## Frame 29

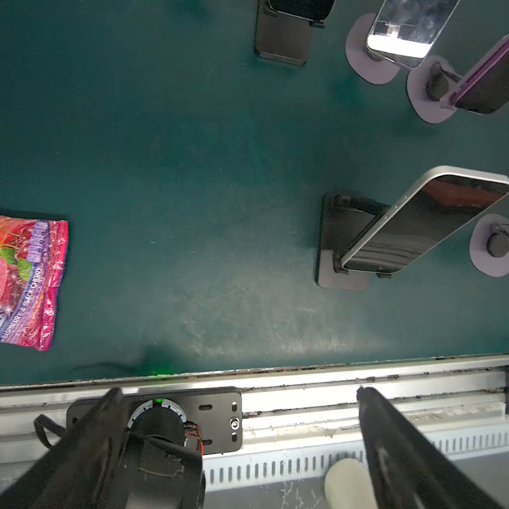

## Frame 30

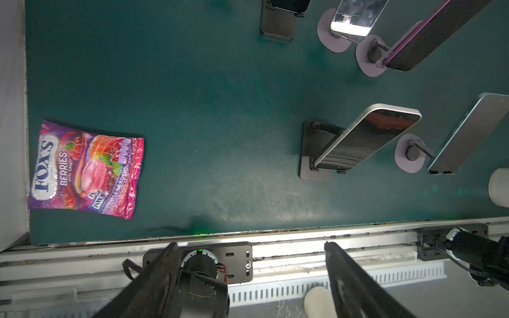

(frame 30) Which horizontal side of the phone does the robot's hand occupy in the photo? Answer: left
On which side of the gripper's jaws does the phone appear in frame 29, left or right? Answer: right
